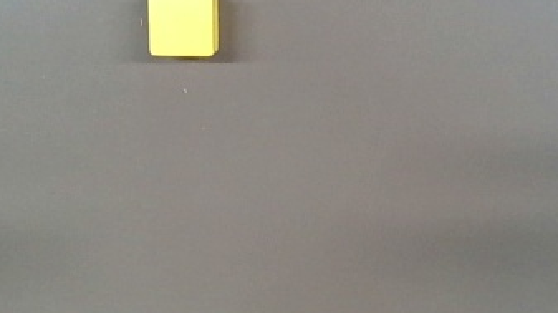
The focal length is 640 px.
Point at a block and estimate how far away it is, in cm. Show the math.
Location: (184, 22)
Edges: (148, 24), (221, 24)
Size in pixels = 221 - 148 = 73 px
True size ≈ 5.7 cm
Depth = focal length × true size / size in pixels = 640 × 5.7 / 73 = 50.0 cm
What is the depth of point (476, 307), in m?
0.598
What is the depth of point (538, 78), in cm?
55.5
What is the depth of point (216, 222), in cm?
58.1
